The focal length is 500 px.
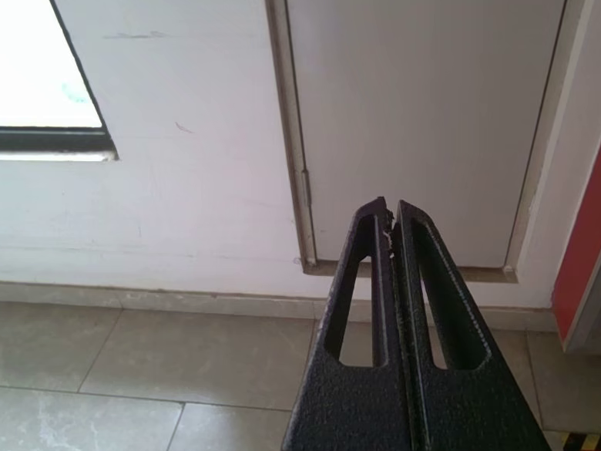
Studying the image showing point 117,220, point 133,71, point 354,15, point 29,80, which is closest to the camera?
point 354,15

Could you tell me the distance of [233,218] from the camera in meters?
1.280

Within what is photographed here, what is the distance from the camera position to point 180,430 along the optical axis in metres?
1.262

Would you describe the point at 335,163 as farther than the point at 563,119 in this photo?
Yes

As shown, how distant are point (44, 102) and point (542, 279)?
1.290 m

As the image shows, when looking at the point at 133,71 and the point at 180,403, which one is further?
the point at 180,403

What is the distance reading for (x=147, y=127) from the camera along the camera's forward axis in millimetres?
1149

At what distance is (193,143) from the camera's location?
3.788ft

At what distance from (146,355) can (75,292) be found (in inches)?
12.68

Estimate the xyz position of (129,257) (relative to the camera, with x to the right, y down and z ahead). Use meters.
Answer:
(-0.471, 0.090, 1.443)

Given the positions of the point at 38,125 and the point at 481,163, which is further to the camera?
the point at 38,125

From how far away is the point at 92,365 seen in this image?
4.702 feet

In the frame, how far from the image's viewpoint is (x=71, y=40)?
104.8 centimetres

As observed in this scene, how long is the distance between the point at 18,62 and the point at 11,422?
89.6 cm

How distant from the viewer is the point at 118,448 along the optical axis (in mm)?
1252

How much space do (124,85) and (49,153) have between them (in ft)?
1.047

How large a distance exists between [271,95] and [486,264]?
0.693 meters

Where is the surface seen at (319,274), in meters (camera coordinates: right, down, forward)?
(0.053, 0.130, 1.356)

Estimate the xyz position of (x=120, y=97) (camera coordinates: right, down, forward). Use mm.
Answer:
(-380, -272, 1111)

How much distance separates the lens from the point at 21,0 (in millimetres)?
1090

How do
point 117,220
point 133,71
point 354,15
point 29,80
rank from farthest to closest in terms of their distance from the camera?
point 117,220 → point 29,80 → point 133,71 → point 354,15

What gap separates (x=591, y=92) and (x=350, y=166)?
1.694 feet

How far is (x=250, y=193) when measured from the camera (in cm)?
122.0
